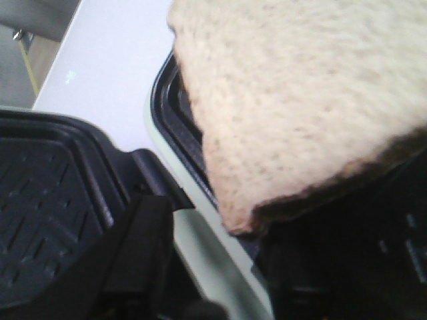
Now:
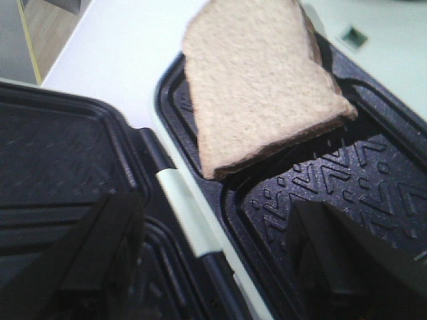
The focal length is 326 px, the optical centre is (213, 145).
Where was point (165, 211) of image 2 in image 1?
[182, 293]
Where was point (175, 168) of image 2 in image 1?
[193, 207]
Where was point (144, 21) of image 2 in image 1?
[134, 18]
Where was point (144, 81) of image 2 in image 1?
[140, 92]
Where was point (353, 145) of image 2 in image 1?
out of view
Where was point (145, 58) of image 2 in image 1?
[139, 63]
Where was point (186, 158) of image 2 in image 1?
[207, 189]
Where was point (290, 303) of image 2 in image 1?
out of view
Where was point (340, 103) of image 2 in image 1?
out of view
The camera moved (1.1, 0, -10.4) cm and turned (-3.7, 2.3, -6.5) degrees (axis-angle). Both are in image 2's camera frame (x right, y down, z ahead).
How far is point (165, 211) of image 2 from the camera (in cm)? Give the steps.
Match in image 1: (182, 293)
Lens distortion: small
Corrected for the turn = (182, 293) rotated by (3.7, -2.3, 6.5) degrees = (155, 264)
Shift in y = 264 − 211 = 53 px
Pixels from centre = 264 − 145 = 119 px
Depth = (focal length × move down − pixels from centre × move ahead) / shift = (326 × 0 − 119 × (-10.4)) / 53 = (0 − (-1237.6)) / 53 = 1237.6 / 53 = 23.4 cm
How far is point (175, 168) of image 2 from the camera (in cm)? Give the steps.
Match in image 1: (193, 207)
Lens distortion: small
Corrected for the turn = (193, 207) rotated by (3.7, -2.3, 6.5) degrees = (174, 182)
Shift in y = 182 − 168 = 14 px
Pixels from centre = 182 − 145 = 37 px
Depth = (focal length × move down − pixels from centre × move ahead) / shift = (326 × 0 − 37 × (-10.4)) / 14 = (0 − (-384.8)) / 14 = 384.8 / 14 = 27.5 cm
